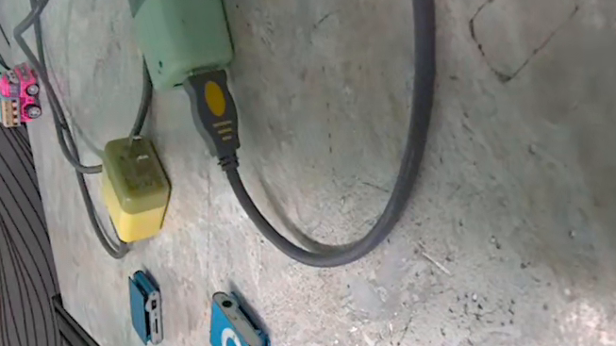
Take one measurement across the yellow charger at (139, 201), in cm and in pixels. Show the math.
Real size ≈ 5.7 cm
Edges: (115, 140), (153, 236)
Size in the image = √((153 - 115)² + (236 - 140)²) = 103 px
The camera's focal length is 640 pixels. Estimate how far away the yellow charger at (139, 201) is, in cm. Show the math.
Depth = focal length × real size / size in the image = 640 × 5.7 / 103 = 35.4 cm
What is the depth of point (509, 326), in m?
0.175
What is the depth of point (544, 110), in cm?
15.2
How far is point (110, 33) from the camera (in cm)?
39.1
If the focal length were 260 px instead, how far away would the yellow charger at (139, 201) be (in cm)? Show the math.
Depth = focal length × real size / size in the image = 260 × 5.7 / 103 = 14.4 cm
